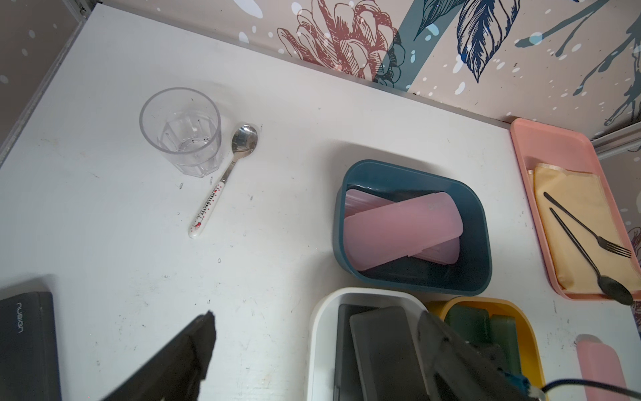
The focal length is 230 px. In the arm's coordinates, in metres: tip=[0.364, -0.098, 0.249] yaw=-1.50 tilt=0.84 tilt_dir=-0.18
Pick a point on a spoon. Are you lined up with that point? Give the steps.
Spoon: pixel (245, 135)
Where the gripper would land, going straight down: (271, 294)
Offset right in the image ≈ -0.054 m
Offset up in the image ≈ 0.213 m
Image right, in the arm's axes = (cos(yaw), sin(yaw)) = (cos(-1.50), sin(-1.50)) = (0.071, -0.997)
Image up, in the arm's axes = (-sin(yaw), cos(yaw)) = (0.997, 0.071)
Move = offset right × image right + offset up × image up = -0.054 × (0.071, -0.997) + 0.213 × (0.997, 0.071) = (0.209, 0.069) m
Goal = tip + move = (0.364, -0.098) + (0.209, 0.069) = (0.573, -0.029) m
Length of the move = √(0.209² + 0.069²) = 0.220 m
Lined up (within 0.02 m)? 0.220 ≥ 0.02, so no
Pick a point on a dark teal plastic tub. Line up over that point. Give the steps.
Dark teal plastic tub: pixel (395, 182)
Where the gripper would land, going straight down: (271, 294)
Offset right in the image ≈ 0.193 m
Offset up in the image ≈ 0.162 m
Image right, in the arm's axes = (cos(yaw), sin(yaw)) = (cos(-1.50), sin(-1.50)) = (0.071, -0.997)
Image up, in the arm's axes = (-sin(yaw), cos(yaw)) = (0.997, 0.071)
Move = offset right × image right + offset up × image up = 0.193 × (0.071, -0.997) + 0.162 × (0.997, 0.071) = (0.175, -0.181) m
Goal = tip + move = (0.364, -0.098) + (0.175, -0.181) = (0.539, -0.279) m
Length of the move = √(0.175² + (-0.181)²) = 0.252 m
Already lined up (within 0.02 m)? 0.252 ≥ 0.02, so no
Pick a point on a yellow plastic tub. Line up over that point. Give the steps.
Yellow plastic tub: pixel (497, 306)
Where the gripper would land, going straight down: (271, 294)
Offset right in the image ≈ 0.327 m
Offset up in the image ≈ -0.020 m
Image right, in the arm's axes = (cos(yaw), sin(yaw)) = (cos(-1.50), sin(-1.50)) = (0.071, -0.997)
Image up, in the arm's axes = (-sin(yaw), cos(yaw)) = (0.997, 0.071)
Move = offset right × image right + offset up × image up = 0.327 × (0.071, -0.997) + (-0.020) × (0.997, 0.071) = (0.003, -0.327) m
Goal = tip + move = (0.364, -0.098) + (0.003, -0.327) = (0.367, -0.425) m
Length of the move = √(0.003² + (-0.327)²) = 0.327 m
Already lined up (within 0.02 m)? 0.327 ≥ 0.02, so no
